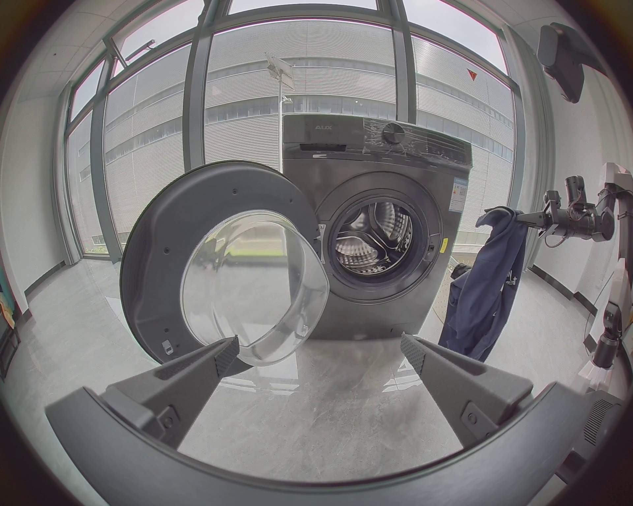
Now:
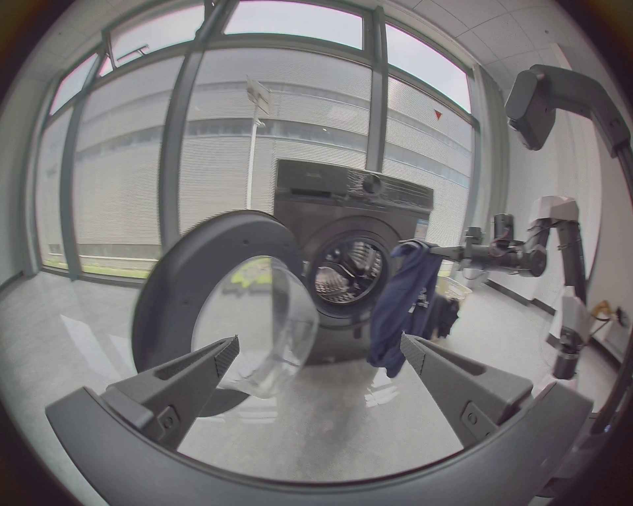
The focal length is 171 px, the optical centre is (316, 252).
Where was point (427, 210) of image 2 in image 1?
[464, 167]
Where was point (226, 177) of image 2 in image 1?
[251, 153]
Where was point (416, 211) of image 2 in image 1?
[451, 168]
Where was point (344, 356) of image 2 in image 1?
[368, 333]
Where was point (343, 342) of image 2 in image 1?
[369, 318]
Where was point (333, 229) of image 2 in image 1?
[352, 188]
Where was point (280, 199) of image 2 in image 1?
[289, 156]
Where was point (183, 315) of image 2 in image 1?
[165, 264]
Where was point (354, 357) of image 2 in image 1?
[381, 336]
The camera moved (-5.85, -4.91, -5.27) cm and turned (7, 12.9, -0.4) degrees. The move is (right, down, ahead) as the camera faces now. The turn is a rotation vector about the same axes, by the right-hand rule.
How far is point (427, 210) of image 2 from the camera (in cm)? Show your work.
In image 1: (464, 167)
Lens distortion: too large to triangulate
Depth by eye ≈ 57.5 cm
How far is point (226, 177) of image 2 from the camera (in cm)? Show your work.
In image 1: (251, 153)
Lens distortion: too large to triangulate
Depth by eye ≈ 107.1 cm
